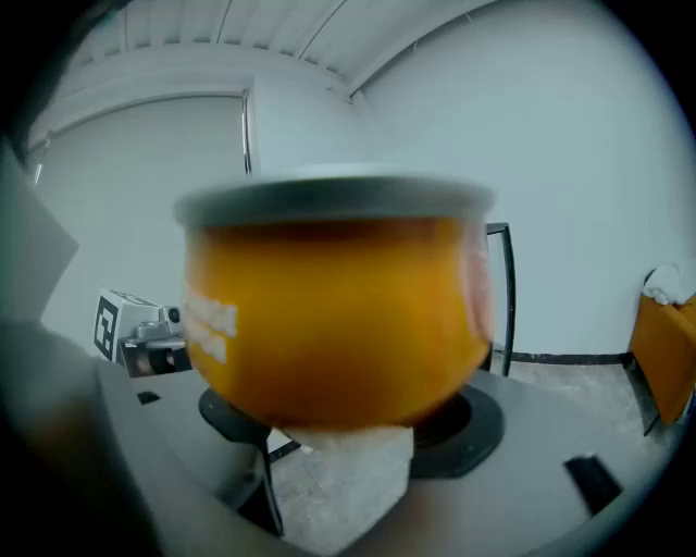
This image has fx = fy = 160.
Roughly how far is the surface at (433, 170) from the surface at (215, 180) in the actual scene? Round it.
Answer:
Somewhere around 1.49 m.
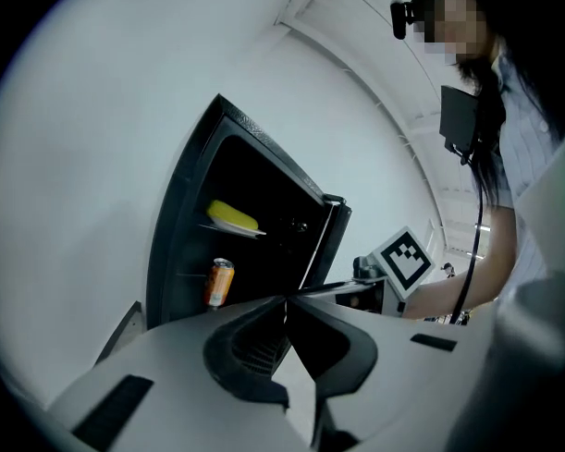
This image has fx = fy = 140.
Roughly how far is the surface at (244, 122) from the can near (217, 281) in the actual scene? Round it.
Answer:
Somewhere around 0.33 m.
